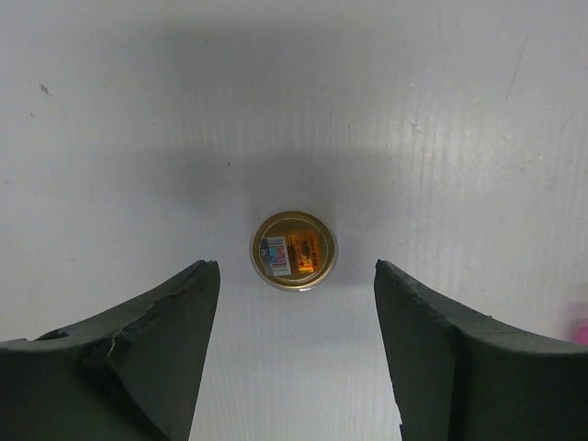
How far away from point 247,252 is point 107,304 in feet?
0.268

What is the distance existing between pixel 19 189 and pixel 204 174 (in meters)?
0.094

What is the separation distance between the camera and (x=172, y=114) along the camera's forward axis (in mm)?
158

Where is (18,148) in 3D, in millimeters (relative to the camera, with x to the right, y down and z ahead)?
(-130, -36, 168)

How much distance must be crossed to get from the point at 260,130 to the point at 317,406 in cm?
14.7

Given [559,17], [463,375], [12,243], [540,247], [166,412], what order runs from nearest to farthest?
[463,375] < [166,412] < [559,17] < [540,247] < [12,243]

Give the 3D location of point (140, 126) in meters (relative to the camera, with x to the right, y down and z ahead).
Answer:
(-0.069, -0.044, 0.161)

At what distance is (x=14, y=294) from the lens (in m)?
0.190

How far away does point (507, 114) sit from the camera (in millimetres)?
147

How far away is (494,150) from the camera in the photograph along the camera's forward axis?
15.2cm

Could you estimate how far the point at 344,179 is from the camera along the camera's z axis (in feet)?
0.525

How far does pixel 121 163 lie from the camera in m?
0.166

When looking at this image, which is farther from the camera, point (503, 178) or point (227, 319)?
point (227, 319)

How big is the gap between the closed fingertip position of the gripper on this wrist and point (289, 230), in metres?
0.017

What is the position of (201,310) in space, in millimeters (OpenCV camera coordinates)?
(-32, 30, 124)

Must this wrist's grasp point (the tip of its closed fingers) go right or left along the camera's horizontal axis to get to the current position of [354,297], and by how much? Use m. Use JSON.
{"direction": "right", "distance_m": 0.029}

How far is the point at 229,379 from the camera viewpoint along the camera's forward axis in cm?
19.4

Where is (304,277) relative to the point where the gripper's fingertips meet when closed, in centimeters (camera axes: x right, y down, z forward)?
(0.4, 0.5, 1.0)

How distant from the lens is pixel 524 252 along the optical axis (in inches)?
6.39

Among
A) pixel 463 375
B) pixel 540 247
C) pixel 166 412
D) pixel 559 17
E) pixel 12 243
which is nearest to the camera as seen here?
pixel 463 375

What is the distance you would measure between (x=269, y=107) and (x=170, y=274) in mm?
94

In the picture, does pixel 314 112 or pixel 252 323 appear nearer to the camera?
pixel 314 112

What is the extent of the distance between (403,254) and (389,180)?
36 millimetres

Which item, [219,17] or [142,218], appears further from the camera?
[142,218]

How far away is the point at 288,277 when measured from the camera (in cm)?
16.0

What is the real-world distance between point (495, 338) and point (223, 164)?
0.416 feet

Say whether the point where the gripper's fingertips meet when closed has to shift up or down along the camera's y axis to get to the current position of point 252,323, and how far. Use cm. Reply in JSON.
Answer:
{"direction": "down", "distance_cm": 3.3}
